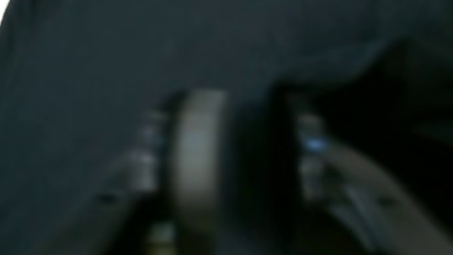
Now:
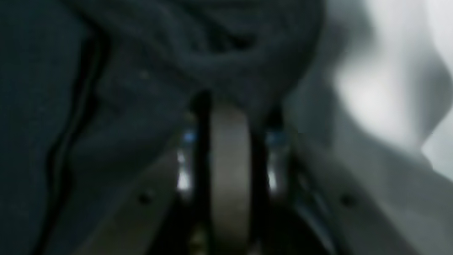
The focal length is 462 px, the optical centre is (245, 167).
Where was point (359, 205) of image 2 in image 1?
on the gripper
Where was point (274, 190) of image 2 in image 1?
on the gripper
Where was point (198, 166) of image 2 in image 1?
on the gripper
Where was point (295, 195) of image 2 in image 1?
on the gripper
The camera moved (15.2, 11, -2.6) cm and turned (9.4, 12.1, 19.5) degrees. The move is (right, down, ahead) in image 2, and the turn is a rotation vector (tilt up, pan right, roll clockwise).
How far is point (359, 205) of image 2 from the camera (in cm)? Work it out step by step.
Match in image 1: it moves with the camera, so can't triangulate
Depth: about 8.3 cm
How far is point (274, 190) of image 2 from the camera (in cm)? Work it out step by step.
Match in image 1: it moves with the camera, so can't triangulate
Depth: about 9.2 cm
